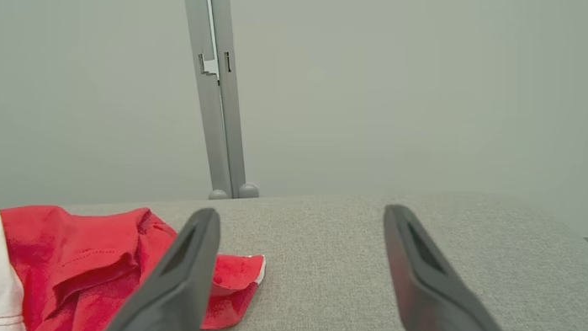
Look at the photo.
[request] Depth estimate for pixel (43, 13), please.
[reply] 26.7 inches
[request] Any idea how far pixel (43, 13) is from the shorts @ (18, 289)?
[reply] 22.9 inches
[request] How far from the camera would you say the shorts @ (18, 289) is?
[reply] 10.4 inches
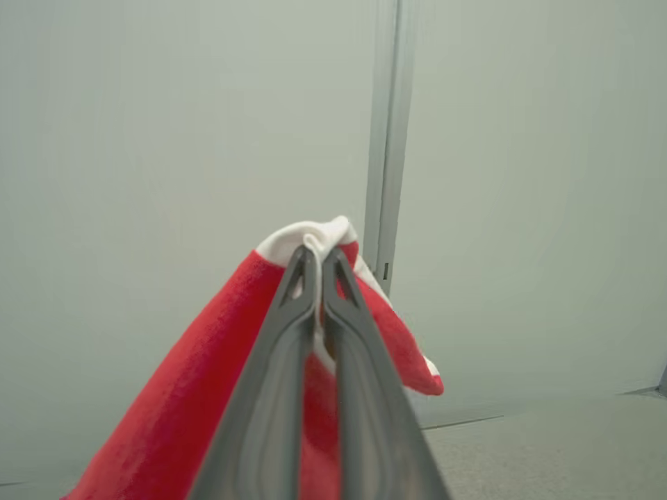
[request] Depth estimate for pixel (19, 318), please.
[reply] 18.9 inches
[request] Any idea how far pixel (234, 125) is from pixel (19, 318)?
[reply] 18.0 inches
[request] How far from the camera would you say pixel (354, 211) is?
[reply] 23.7 inches
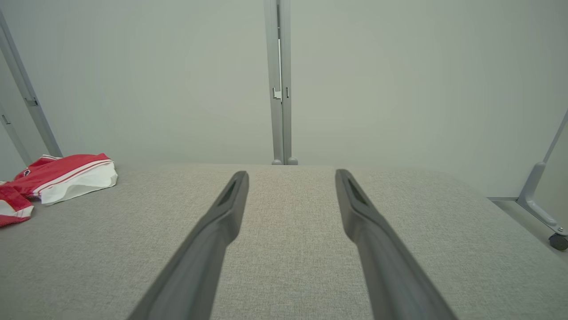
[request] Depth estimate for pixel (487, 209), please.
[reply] 13.7 inches
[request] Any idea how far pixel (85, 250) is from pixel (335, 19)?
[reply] 29.5 inches
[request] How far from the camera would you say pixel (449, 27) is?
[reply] 23.7 inches
